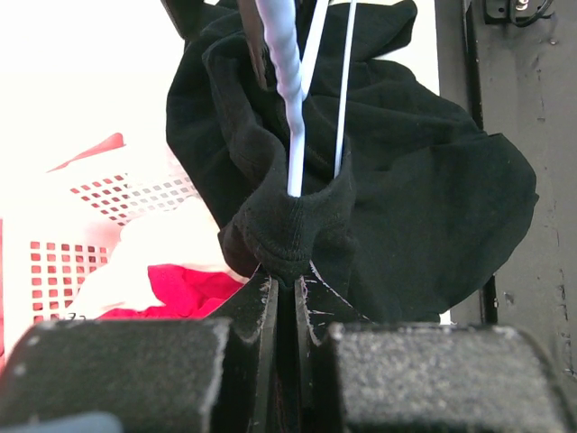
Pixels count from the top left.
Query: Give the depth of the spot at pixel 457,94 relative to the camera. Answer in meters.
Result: 0.385 m
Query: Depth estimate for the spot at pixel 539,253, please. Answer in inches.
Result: 13.2 in
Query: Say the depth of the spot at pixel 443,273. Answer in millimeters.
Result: 321 mm
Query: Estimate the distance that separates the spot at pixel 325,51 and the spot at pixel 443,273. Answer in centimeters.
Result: 23.4 cm
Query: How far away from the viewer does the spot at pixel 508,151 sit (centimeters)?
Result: 31.2 cm
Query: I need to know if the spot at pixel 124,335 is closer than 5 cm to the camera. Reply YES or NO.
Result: YES
